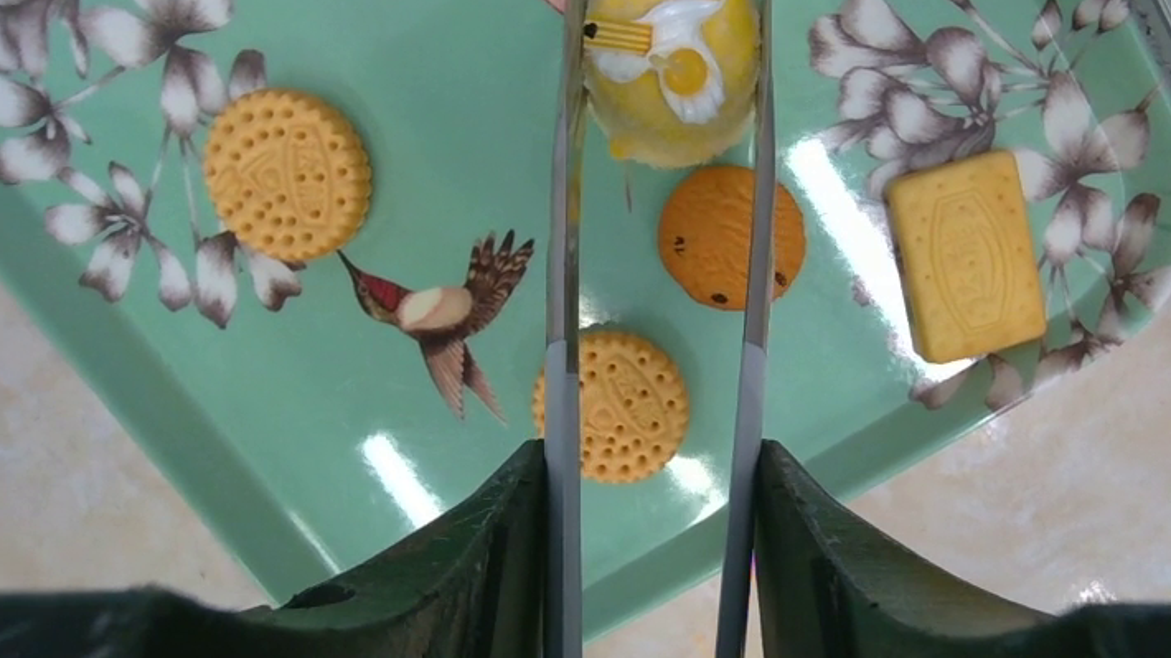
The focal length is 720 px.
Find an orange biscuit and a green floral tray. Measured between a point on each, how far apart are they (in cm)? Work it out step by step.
Orange biscuit: at (284, 152), depth ≈ 20.4 cm
Green floral tray: at (945, 58), depth ≈ 19.8 cm
Gap in the image plane ≈ 19.0 cm
Depth gap = 20.4 - 19.8 = 0.6 cm
Total distance = √(gap in the image plane² + depth gap²) = √(19.0² + 0.6²) = 19.0 cm
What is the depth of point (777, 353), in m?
0.221
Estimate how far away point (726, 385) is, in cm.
22.4
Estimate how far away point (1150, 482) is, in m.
0.228
